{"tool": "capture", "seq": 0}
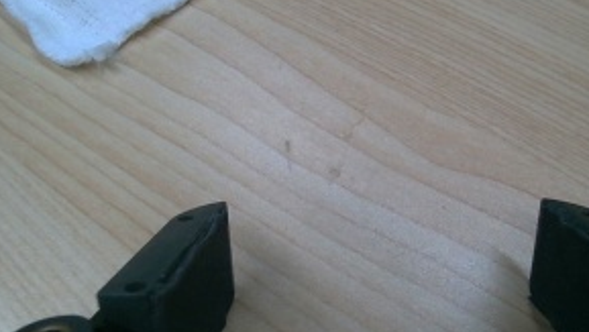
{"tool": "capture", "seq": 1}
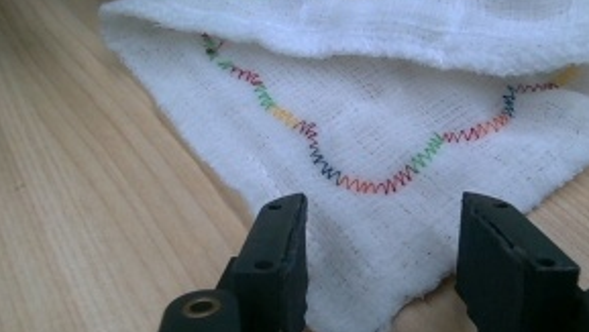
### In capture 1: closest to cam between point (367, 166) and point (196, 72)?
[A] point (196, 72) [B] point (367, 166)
B

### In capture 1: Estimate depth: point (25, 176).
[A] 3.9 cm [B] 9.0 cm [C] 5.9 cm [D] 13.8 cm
D

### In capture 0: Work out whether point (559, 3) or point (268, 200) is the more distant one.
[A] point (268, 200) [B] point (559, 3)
B

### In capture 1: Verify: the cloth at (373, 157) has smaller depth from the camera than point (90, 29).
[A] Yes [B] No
A

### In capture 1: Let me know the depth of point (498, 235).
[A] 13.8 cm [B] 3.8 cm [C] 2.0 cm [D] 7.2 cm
D

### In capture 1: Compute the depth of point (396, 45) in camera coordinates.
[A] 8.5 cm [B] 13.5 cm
B

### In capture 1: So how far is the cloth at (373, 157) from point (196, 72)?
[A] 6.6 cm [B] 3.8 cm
A

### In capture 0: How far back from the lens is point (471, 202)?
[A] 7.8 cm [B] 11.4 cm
B

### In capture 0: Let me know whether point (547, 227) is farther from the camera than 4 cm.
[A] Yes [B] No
A

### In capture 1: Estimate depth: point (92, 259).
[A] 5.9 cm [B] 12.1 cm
B

